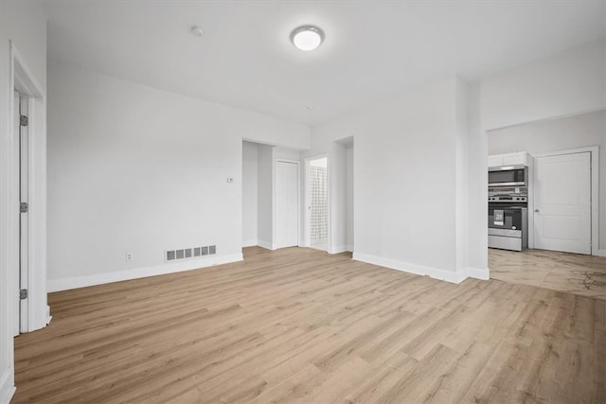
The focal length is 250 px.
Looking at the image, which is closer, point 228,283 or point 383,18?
point 383,18

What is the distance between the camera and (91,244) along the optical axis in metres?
3.31

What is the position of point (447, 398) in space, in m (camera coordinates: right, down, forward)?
(0.83, 1.13, 1.41)

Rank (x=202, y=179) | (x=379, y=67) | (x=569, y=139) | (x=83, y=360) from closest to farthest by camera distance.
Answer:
(x=83, y=360) < (x=379, y=67) < (x=202, y=179) < (x=569, y=139)

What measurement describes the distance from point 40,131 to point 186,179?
1.93m

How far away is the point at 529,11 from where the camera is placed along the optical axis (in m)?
2.29

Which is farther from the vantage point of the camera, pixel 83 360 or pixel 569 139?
pixel 569 139

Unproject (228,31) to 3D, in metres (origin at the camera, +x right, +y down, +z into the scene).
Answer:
(-0.78, -1.78, 2.56)

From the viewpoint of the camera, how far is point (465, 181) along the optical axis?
3.63m

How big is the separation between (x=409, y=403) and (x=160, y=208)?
3898mm

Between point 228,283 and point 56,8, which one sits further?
point 228,283

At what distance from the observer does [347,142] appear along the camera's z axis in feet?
17.6

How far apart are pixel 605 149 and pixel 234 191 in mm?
7287

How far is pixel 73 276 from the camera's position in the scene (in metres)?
3.20

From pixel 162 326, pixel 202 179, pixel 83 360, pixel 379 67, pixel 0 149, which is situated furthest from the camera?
pixel 202 179

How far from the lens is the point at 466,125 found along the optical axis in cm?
364

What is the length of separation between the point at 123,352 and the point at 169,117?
3.35 meters

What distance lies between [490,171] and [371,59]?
188 inches

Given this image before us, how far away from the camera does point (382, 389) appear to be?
1484mm

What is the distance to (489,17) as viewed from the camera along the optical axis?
7.72 ft

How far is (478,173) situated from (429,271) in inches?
63.0

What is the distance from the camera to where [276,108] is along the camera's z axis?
15.4 ft

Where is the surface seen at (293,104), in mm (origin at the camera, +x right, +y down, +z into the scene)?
(-182, -1786, 4504)
